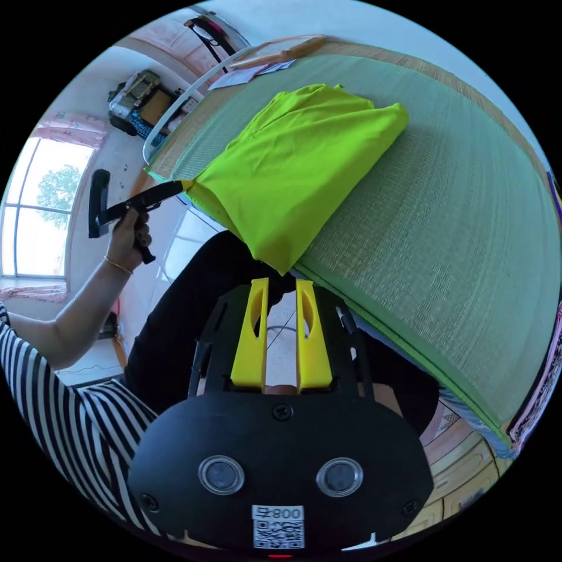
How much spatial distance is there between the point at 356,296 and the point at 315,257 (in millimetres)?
102

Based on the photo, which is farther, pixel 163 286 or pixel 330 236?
pixel 163 286

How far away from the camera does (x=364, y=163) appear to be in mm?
243

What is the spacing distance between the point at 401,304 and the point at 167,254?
231.2 cm

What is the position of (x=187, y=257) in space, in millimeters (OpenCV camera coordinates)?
(-1066, -323, 1600)

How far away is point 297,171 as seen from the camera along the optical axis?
27.3 centimetres

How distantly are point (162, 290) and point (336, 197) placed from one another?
2258 millimetres

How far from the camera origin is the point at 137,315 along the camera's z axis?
2110 millimetres

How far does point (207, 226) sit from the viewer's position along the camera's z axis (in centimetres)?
148.4

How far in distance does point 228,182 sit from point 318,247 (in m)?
0.260

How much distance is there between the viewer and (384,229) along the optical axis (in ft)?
0.843

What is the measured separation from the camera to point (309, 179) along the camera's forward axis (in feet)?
0.848

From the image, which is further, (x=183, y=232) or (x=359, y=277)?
(x=183, y=232)

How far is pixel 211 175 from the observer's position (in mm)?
348

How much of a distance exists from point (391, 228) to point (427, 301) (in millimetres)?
146

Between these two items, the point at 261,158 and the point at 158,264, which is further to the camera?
the point at 158,264

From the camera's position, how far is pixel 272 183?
285 millimetres

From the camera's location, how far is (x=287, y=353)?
129.4 cm

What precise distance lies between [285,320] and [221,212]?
3.515 feet

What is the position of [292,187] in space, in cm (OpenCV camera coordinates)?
(1.4, -18.0, 26.6)

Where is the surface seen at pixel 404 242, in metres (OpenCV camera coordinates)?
(0.215, -0.080, 0.243)
